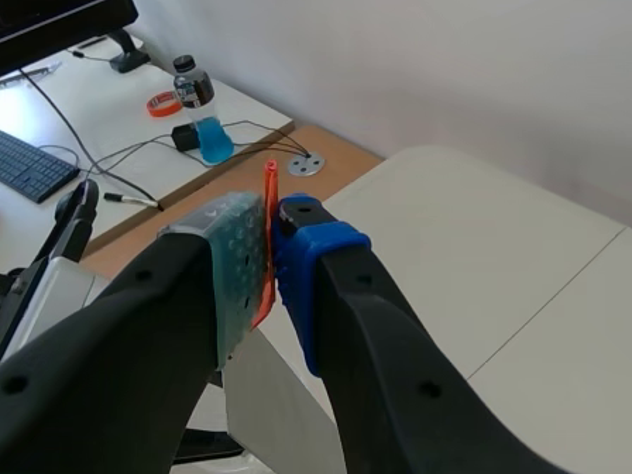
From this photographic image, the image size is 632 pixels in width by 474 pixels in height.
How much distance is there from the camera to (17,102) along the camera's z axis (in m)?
1.58

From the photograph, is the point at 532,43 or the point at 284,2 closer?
the point at 532,43

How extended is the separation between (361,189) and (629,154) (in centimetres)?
32.5

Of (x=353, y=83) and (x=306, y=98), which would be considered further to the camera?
(x=306, y=98)

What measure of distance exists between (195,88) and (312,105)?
0.828 ft

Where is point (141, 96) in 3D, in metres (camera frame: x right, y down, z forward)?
(-0.462, -0.372, 1.446)

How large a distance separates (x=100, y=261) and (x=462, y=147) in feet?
2.18

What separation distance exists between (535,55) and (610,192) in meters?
0.20

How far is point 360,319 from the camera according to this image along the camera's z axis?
0.08 meters

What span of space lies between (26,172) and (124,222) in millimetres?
371

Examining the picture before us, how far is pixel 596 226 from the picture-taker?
552 millimetres

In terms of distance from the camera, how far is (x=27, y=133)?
55.85 inches

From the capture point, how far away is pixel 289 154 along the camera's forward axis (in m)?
1.14

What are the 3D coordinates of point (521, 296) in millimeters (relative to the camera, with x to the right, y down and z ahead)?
(191, 55, 514)

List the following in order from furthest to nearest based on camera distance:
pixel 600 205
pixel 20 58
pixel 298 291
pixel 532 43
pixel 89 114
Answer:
pixel 89 114 > pixel 20 58 > pixel 600 205 > pixel 532 43 > pixel 298 291

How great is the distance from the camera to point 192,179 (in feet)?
3.67

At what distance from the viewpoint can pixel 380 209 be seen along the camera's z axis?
0.64 m

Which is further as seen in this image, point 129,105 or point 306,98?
point 129,105

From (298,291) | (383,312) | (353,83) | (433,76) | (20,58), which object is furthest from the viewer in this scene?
(20,58)

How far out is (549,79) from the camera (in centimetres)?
67.5

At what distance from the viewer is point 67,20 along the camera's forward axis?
131.0 centimetres

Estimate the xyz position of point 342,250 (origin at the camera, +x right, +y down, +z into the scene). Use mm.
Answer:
(5, 2, 103)

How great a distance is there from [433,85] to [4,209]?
93.3 centimetres
